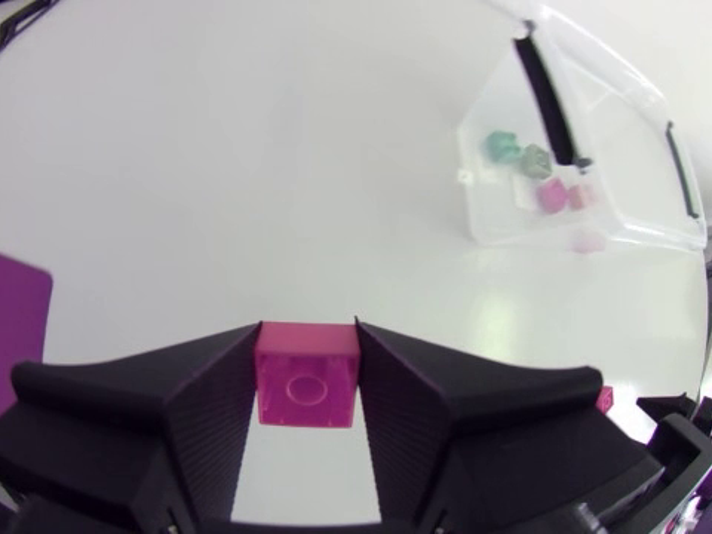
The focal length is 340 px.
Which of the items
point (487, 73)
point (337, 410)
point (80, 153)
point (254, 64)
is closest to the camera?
point (337, 410)

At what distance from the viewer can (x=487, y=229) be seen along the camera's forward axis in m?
0.306

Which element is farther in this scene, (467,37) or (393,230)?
(467,37)

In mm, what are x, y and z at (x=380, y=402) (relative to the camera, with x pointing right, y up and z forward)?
(7, -34, 80)

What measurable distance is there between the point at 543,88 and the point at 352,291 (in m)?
0.217

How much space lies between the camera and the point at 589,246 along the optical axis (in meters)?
0.338

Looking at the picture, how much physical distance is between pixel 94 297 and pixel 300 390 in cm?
24.0

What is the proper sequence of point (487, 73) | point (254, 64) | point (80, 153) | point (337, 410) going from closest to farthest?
point (337, 410) → point (80, 153) → point (254, 64) → point (487, 73)

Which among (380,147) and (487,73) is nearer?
(380,147)

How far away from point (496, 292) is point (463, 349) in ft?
0.221

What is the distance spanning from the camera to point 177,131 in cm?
26.0

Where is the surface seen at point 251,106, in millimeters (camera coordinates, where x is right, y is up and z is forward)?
(-96, 153, 283)

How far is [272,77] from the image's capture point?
0.292 m

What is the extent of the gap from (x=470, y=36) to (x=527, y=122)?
280 millimetres

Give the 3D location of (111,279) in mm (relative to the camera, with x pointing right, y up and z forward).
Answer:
(-204, -15, 230)

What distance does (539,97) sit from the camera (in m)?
0.175

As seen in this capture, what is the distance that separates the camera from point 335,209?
0.952 feet

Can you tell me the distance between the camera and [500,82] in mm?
248

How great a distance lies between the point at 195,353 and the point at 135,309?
22.4 cm

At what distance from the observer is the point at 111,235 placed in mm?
234

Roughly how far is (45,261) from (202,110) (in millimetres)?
213

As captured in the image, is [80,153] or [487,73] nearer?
[80,153]

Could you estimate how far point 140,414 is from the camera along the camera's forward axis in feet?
0.118
